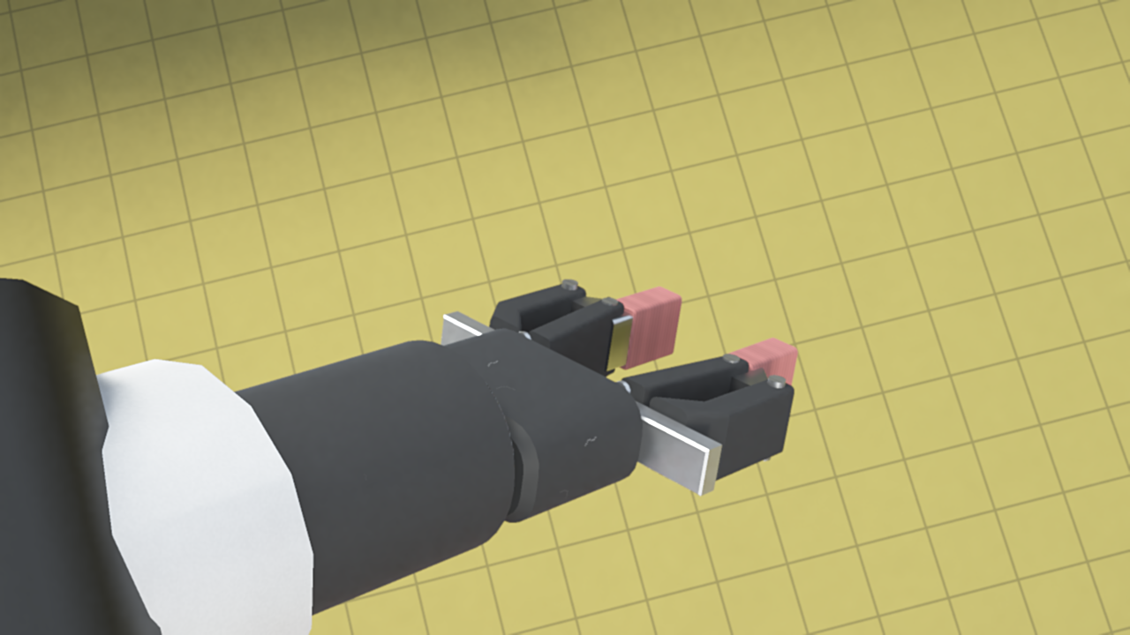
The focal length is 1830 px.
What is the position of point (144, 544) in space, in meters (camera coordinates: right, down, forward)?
(-0.077, 0.041, 0.334)

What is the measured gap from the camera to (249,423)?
0.361 m

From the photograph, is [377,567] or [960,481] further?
[960,481]

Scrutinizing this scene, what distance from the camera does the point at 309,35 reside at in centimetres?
74.9

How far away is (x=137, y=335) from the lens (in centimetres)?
71.1

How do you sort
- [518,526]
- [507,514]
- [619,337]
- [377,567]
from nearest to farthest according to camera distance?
[377,567]
[507,514]
[619,337]
[518,526]

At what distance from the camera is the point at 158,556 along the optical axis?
0.336 meters

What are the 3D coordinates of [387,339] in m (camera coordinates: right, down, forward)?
(-0.069, 0.009, 0.710)

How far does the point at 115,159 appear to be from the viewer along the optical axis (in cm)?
73.3

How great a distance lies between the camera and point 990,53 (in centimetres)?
74.6

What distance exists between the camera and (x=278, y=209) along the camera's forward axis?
28.61 inches

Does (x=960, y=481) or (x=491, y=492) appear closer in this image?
(x=491, y=492)

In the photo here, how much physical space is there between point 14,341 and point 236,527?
5.5 cm

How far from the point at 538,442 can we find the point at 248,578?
0.091m

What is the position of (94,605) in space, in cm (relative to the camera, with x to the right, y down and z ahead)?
(-8.1, 4.9, 31.4)

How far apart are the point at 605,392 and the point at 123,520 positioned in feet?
0.468

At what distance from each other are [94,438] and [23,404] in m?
0.020

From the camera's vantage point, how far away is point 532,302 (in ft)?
1.628

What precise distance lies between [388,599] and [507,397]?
26.8 cm

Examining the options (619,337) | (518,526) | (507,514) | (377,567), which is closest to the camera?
(377,567)

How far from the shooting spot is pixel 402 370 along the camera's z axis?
1.341 ft

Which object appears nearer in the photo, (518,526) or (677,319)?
(677,319)
